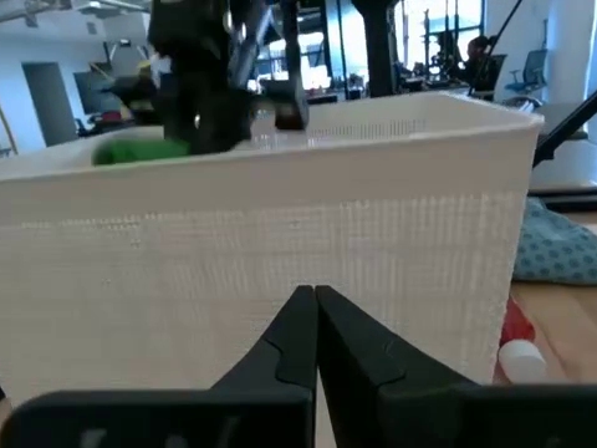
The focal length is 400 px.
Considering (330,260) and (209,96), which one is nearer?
(330,260)

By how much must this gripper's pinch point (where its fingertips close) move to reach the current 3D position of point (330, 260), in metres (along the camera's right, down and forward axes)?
(0.011, -0.003, 0.080)

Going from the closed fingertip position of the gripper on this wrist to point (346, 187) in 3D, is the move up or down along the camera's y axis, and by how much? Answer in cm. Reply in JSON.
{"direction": "up", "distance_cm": 3.6}

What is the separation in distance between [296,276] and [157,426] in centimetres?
16.1

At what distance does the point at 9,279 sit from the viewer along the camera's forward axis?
0.23 m

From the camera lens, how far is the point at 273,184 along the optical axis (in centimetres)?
17.8

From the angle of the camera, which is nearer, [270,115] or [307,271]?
[307,271]

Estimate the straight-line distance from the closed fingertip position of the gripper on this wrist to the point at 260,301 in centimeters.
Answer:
9.9

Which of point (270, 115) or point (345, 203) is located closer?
point (345, 203)

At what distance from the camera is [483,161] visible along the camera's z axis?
16.4 centimetres

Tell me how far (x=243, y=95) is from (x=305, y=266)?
189 millimetres

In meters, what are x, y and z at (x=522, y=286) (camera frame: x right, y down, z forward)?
(0.252, 0.071, 0.468)

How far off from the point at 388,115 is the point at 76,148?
32.3 centimetres

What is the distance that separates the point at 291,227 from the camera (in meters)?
0.18

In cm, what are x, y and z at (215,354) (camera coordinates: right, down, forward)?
(-4.7, 7.3, 22.3)

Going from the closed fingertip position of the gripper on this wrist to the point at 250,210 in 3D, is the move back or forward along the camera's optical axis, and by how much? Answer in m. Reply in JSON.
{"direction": "forward", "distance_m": 0.075}

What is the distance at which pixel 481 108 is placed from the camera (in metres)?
0.24

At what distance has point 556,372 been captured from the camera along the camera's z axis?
33.8cm

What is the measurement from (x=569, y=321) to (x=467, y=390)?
1.460 ft

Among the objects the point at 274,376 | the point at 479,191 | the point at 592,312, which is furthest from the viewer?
the point at 592,312

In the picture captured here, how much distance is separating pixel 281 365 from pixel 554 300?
0.47 metres

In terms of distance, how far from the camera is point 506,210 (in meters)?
0.17

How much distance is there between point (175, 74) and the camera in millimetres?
330

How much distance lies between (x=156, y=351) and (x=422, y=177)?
0.572 feet

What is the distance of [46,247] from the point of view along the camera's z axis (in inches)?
8.28

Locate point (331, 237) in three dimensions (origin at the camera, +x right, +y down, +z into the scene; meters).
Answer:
(0.015, 0.006, 0.185)

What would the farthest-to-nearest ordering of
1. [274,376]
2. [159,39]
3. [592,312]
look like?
[592,312], [159,39], [274,376]
